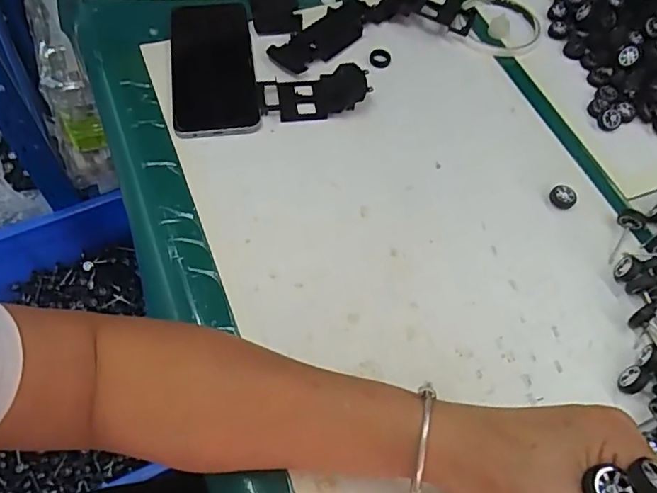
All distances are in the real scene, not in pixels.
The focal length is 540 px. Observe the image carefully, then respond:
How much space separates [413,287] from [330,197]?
3.88 inches

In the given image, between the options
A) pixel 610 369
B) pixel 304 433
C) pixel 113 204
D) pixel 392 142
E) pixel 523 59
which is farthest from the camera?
pixel 113 204

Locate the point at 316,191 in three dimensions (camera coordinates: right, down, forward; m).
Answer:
(-0.010, -0.045, 0.440)

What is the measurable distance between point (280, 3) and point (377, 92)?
15.3 cm

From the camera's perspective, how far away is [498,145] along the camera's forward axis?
0.48m

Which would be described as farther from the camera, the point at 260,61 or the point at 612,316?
the point at 260,61

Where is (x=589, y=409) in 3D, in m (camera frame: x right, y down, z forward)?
(0.121, 0.076, 0.256)

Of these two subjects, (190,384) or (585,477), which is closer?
(585,477)

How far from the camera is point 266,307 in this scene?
38.7 cm

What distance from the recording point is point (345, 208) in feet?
1.43

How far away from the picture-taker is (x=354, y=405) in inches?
11.25

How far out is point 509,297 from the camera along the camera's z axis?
0.41m

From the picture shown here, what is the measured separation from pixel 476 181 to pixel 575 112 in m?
0.13

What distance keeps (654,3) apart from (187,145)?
1.484ft

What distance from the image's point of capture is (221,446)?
0.983 feet

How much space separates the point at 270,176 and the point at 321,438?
228mm

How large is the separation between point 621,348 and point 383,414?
0.21 meters

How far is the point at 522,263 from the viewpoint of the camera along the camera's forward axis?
423mm

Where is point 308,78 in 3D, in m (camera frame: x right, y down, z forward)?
(-0.019, -0.155, 0.500)

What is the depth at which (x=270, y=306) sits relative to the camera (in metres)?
0.39

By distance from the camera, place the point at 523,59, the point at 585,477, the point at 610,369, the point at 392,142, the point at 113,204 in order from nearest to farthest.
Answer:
1. the point at 585,477
2. the point at 610,369
3. the point at 392,142
4. the point at 523,59
5. the point at 113,204

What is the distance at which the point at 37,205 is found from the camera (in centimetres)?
101.1
